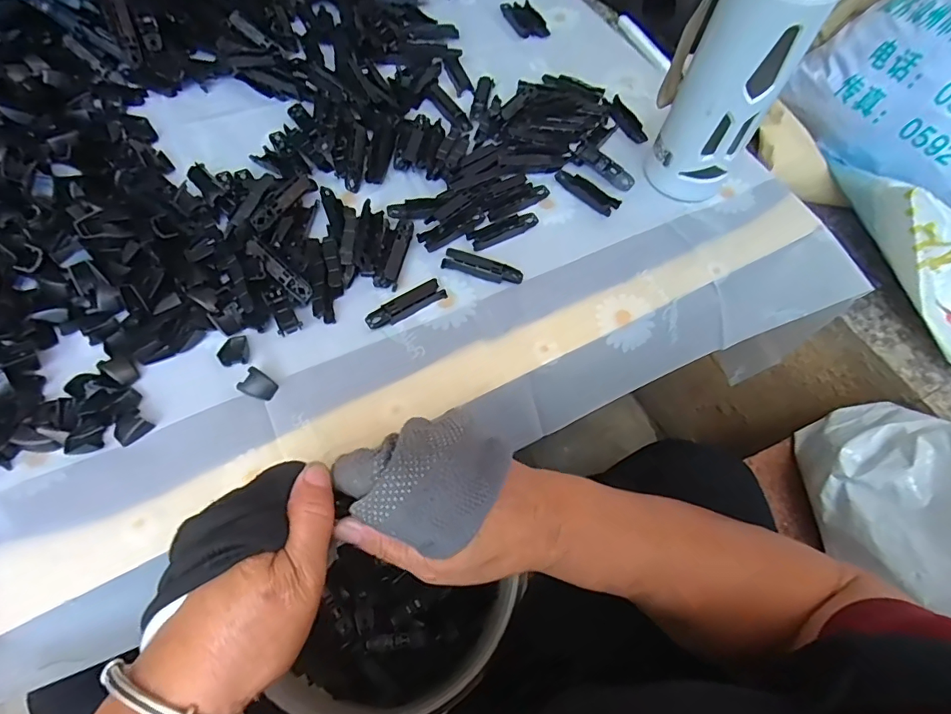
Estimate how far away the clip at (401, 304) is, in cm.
38.7
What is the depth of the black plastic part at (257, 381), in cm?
35.0
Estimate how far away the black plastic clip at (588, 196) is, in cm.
45.3
